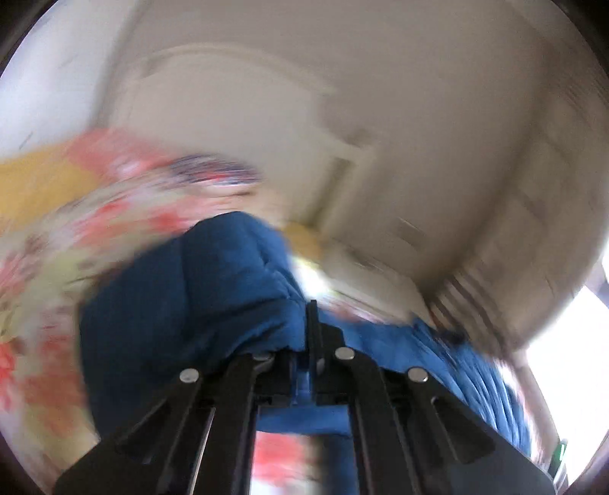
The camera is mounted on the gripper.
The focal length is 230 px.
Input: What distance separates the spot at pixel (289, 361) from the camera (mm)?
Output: 76 millimeters.
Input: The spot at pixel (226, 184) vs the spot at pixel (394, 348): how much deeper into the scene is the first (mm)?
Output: 368 millimeters.
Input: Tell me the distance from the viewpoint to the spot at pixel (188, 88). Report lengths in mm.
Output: 867 millimeters.
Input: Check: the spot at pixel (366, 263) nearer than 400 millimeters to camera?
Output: Nope.
